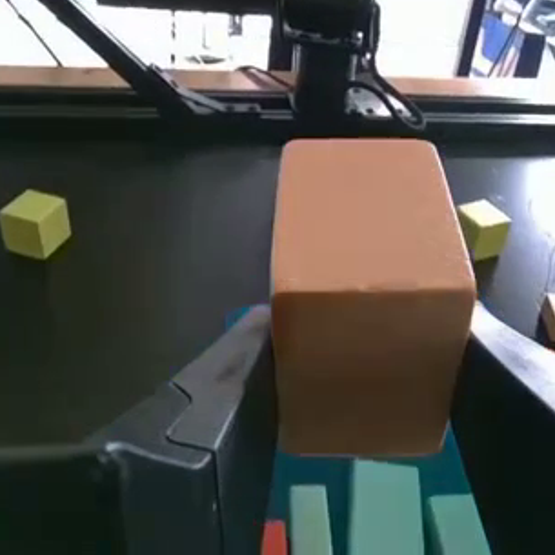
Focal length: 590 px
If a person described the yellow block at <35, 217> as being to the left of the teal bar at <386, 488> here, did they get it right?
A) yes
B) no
A) yes
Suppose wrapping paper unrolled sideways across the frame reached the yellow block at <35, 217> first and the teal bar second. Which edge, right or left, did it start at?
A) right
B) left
B) left
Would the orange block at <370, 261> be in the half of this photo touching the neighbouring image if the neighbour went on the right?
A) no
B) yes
B) yes
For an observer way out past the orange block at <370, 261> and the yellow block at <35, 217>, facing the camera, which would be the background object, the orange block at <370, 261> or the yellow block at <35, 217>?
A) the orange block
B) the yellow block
A) the orange block
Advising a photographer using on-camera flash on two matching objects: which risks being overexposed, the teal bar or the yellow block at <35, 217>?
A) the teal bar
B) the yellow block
A) the teal bar
